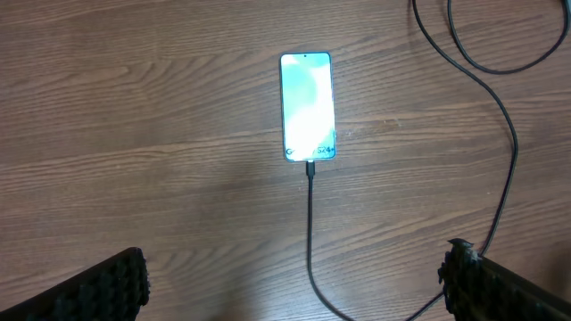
Quick check: the smartphone seen at (306,74) wider than 15 centimeters? No
Depth estimate for the smartphone seen at (306,74), please. Roughly is fine. Roughly 42 centimeters.
Give me a length estimate for the smartphone seen at (306,74). Roughly is fine. It's about 16 centimeters long.
